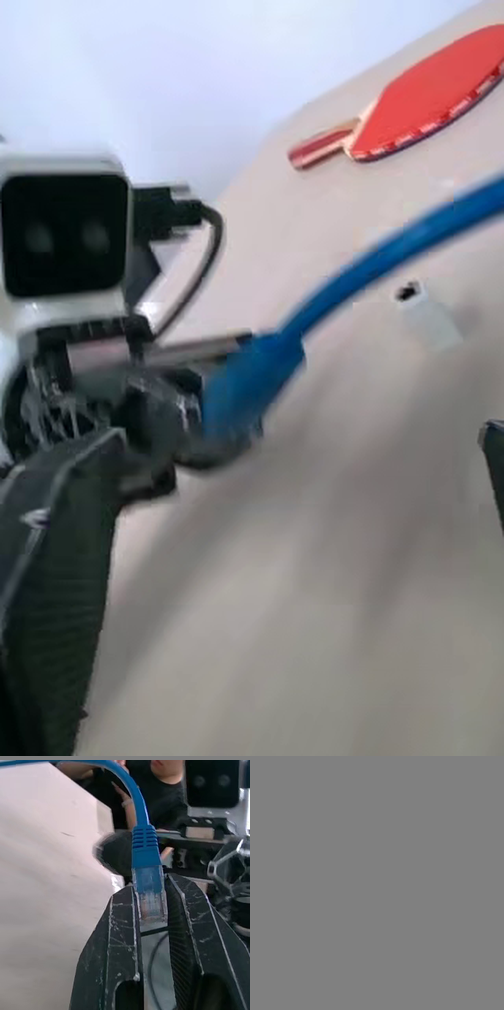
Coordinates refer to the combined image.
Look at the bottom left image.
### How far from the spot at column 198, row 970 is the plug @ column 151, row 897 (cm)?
Roughly 3.7 centimeters.

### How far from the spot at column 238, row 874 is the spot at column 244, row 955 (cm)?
Roughly 13.5 centimeters.

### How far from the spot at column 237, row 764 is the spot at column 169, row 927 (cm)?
Roughly 13.9 centimeters.

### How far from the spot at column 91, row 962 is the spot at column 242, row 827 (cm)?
Roughly 16.5 centimeters.

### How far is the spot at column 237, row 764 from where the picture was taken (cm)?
Approximately 17.3 centimeters.

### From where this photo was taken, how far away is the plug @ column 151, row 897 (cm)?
The camera is 9.4 centimeters from the plug @ column 151, row 897.

